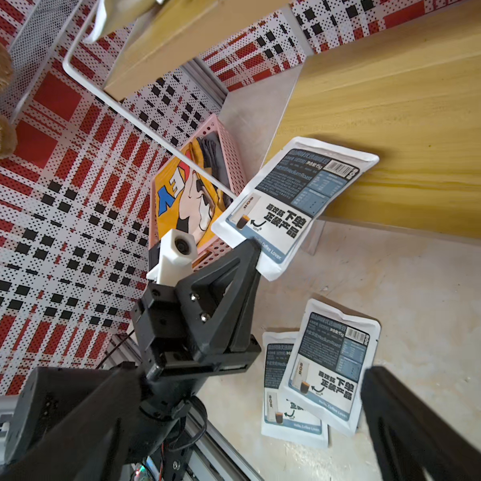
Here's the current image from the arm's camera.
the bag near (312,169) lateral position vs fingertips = Right 5.4cm
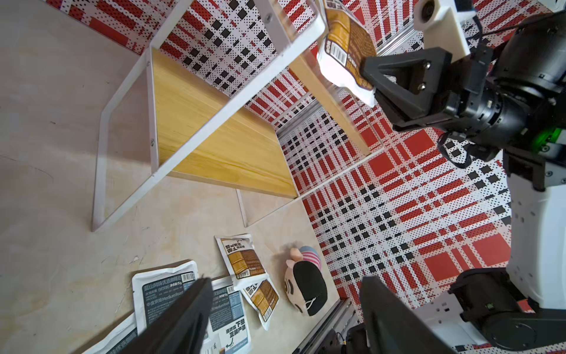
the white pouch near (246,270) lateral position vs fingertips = Left 7.7cm
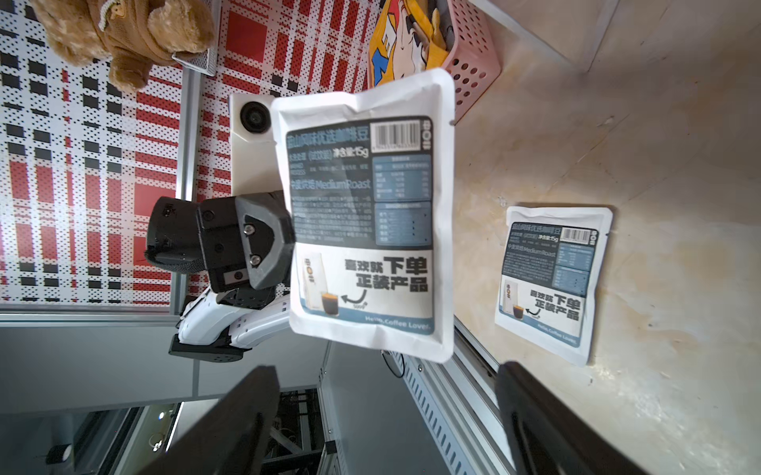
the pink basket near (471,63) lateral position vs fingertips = Right 10.6cm
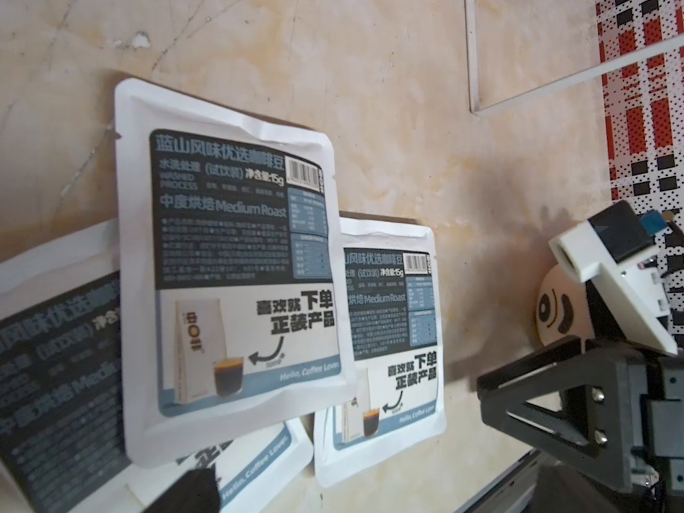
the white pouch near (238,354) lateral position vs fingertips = Left 5.2cm
